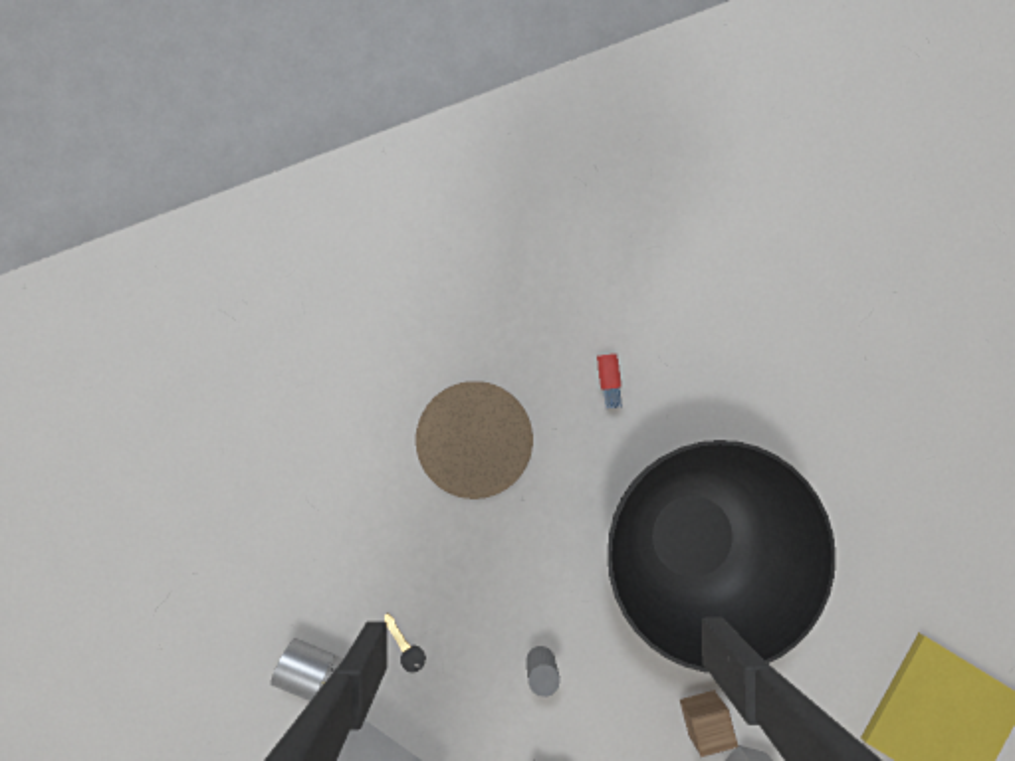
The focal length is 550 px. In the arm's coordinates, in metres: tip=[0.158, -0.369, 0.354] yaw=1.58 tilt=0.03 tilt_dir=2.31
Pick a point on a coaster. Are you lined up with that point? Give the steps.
Coaster: pixel (474, 440)
Where the gripper would land: (511, 486)
Error right in the picture ≈ -0.028 m
Error up in the picture ≈ 0.036 m
Picture right, in the arm's axes = (cos(yaw), sin(yaw)) = (cos(1.58), sin(1.58)) = (-0.009, 1.000)
Picture up, in the arm's axes = (-sin(yaw), cos(yaw)) = (-1.000, -0.009)
Move = error right × picture right + error up × picture up = -0.028 × (-0.009, 1.000) + 0.036 × (-1.000, -0.009) = (-0.036, -0.028) m
New position = tip + move = (0.158, -0.369) + (-0.036, -0.028) = (0.122, -0.397) m
Distance to move = √((-0.036)² + (-0.028)²) = 0.046 m
Lined up (within 0.02 m)? 0.046 ≥ 0.02, so no
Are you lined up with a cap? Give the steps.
Cap: pixel (542, 670)
Where the gripper would land: (511, 486)
Error right in the picture ≈ 0.020 m
Error up in the picture ≈ -0.126 m
Picture right, in the arm's axes = (cos(yaw), sin(yaw)) = (cos(1.58), sin(1.58)) = (-0.009, 1.000)
Picture up, in the arm's axes = (-sin(yaw), cos(yaw)) = (-1.000, -0.009)
Move = error right × picture right + error up × picture up = 0.020 × (-0.009, 1.000) + (-0.126) × (-1.000, -0.009) = (0.126, 0.021) m
New position = tip + move = (0.158, -0.369) + (0.126, 0.021) = (0.284, -0.348) m
Distance to move = √(0.126² + 0.021²) = 0.128 m
Lined up (within 0.02 m)? 0.128 ≥ 0.02, so no
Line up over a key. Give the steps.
Key: pixel (409, 651)
Where the gripper would land: (511, 486)
Error right in the picture ≈ -0.079 m
Error up in the picture ≈ -0.122 m
Picture right, in the arm's axes = (cos(yaw), sin(yaw)) = (cos(1.58), sin(1.58)) = (-0.009, 1.000)
Picture up, in the arm's axes = (-sin(yaw), cos(yaw)) = (-1.000, -0.009)
Move = error right × picture right + error up × picture up = -0.079 × (-0.009, 1.000) + (-0.122) × (-1.000, -0.009) = (0.123, -0.078) m
New position = tip + move = (0.158, -0.369) + (0.123, -0.078) = (0.281, -0.447) m
Distance to move = √(0.123² + (-0.078)²) = 0.146 m
Lined up already (within 0.02 m)? 0.146 ≥ 0.02, so no
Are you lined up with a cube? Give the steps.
Cube: pixel (708, 724)
Where the gripper would land: (511, 486)
Error right in the picture ≈ 0.139 m
Error up in the picture ≈ -0.168 m
Picture right, in the arm's axes = (cos(yaw), sin(yaw)) = (cos(1.58), sin(1.58)) = (-0.009, 1.000)
Picture up, in the arm's axes = (-sin(yaw), cos(yaw)) = (-1.000, -0.009)
Move = error right × picture right + error up × picture up = 0.139 × (-0.009, 1.000) + (-0.168) × (-1.000, -0.009) = (0.167, 0.141) m
New position = tip + move = (0.158, -0.369) + (0.167, 0.141) = (0.325, -0.228) m
Distance to move = √(0.167² + 0.141²) = 0.219 m
Lined up (within 0.02 m)? 0.219 ≥ 0.02, so no
